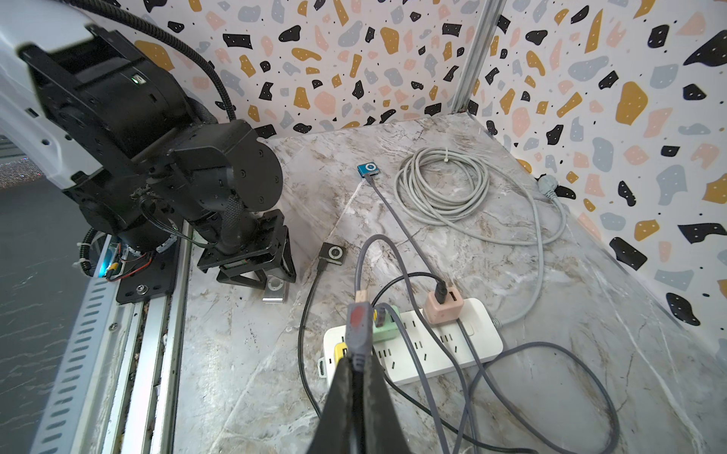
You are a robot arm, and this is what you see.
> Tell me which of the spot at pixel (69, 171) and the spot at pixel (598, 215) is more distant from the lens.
the spot at pixel (598, 215)
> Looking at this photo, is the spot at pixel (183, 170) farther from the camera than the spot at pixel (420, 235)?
no
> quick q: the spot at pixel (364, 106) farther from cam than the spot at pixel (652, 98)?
yes
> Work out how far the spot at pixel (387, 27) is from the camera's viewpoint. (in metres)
0.59 m
